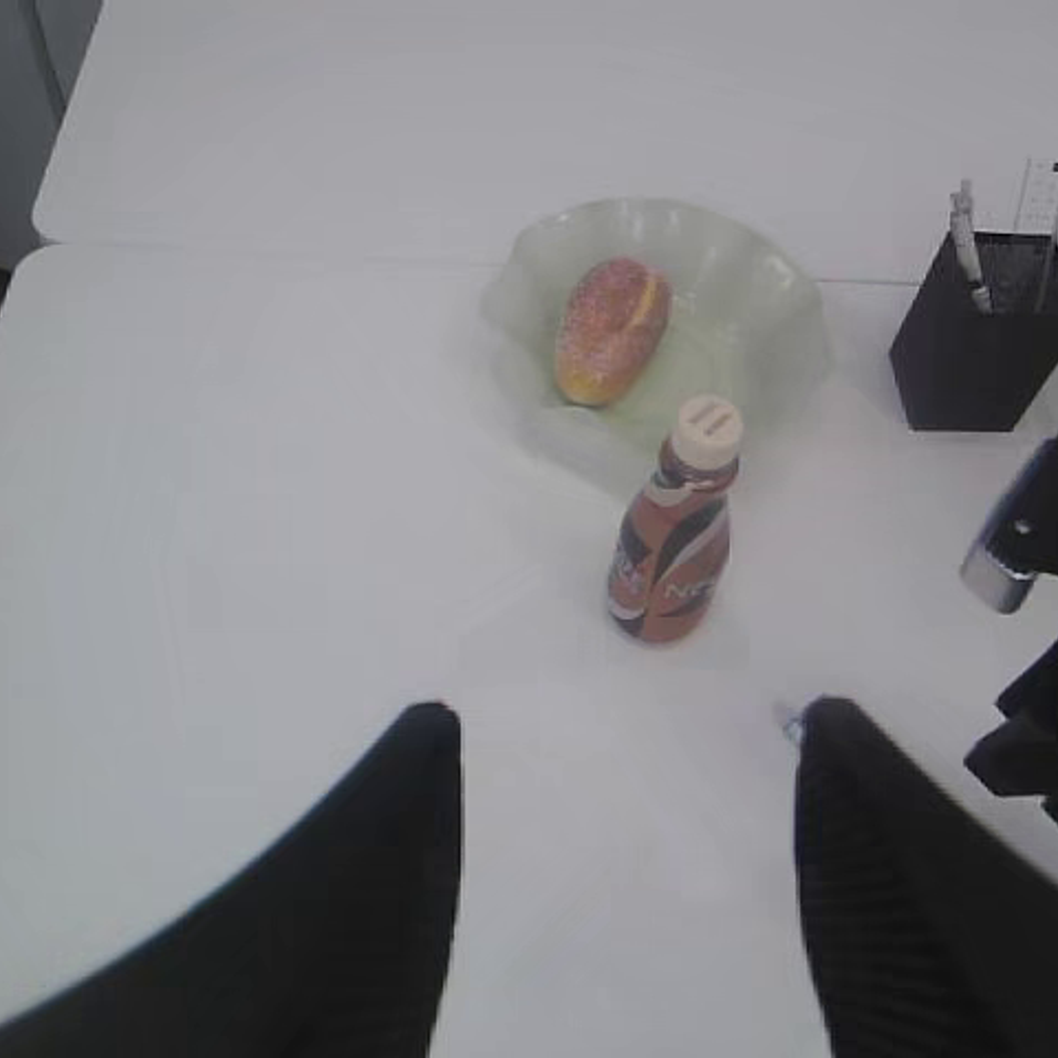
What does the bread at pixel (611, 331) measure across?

About 0.058 metres

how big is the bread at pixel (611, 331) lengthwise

About 0.098 metres

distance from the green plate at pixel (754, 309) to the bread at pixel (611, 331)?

About 0.122 metres

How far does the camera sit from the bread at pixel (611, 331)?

About 0.660 metres

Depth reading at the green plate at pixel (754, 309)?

About 0.730 metres

